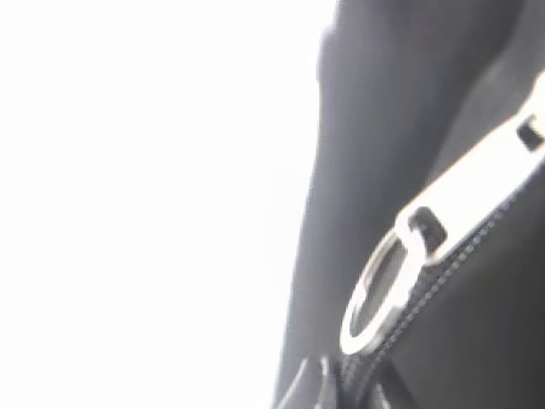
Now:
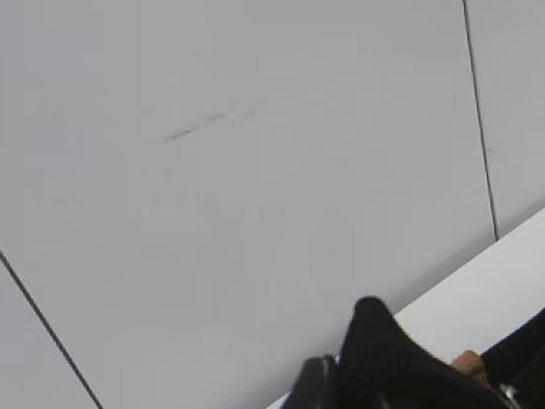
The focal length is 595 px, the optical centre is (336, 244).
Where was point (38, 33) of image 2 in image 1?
out of view
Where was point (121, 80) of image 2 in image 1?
out of view
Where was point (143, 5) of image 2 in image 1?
out of view
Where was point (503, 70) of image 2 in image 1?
out of view
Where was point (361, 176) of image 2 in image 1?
out of view
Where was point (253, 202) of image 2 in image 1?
out of view
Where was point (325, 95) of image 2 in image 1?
out of view
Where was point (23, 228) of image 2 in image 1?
out of view
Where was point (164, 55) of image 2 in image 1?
out of view
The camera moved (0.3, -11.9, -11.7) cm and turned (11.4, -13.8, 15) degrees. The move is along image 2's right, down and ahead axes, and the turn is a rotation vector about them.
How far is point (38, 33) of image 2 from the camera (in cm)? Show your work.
Match in image 1: out of view, so can't triangulate
Estimated depth ≈ 36.1 cm
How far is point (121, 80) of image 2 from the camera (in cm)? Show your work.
Match in image 1: out of view, so can't triangulate
Estimated depth ≈ 39.6 cm
